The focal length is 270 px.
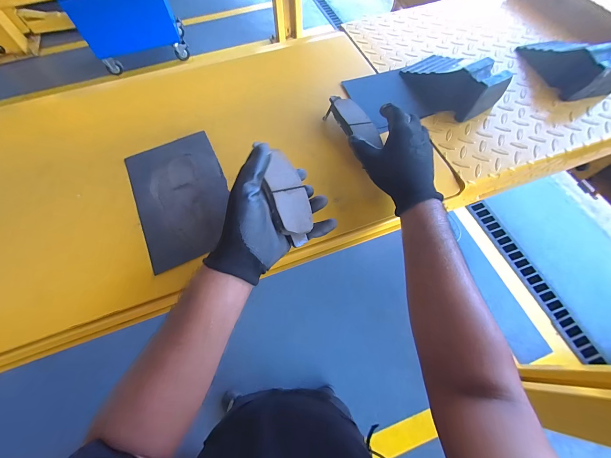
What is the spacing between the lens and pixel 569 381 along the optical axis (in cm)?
101.5

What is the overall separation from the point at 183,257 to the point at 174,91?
382mm

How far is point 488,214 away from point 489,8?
4.163ft

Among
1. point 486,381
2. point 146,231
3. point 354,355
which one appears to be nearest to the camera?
point 486,381

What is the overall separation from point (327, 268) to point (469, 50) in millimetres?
1090

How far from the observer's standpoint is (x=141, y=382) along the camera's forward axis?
0.265 meters

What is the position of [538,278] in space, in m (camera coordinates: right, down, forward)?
(1.264, 0.270, 1.459)

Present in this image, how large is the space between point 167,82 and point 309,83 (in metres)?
0.288

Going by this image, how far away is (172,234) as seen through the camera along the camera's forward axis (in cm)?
39.2

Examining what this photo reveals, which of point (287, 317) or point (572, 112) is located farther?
point (287, 317)

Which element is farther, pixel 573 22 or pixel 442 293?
pixel 573 22

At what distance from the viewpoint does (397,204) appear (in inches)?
13.85

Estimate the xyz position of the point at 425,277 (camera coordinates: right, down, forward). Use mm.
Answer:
(144, 59, 323)

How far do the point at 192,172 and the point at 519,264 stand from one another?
177.6 cm

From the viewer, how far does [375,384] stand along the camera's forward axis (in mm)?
1241

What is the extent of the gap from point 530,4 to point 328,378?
153.0 cm

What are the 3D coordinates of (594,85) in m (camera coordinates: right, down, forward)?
(0.506, -0.251, 0.471)

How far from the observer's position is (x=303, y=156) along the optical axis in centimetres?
45.3

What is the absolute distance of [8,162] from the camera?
0.747 metres

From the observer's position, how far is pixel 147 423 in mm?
259

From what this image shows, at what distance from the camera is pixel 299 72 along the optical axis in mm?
557

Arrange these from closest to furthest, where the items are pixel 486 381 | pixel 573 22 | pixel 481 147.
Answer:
pixel 486 381, pixel 481 147, pixel 573 22
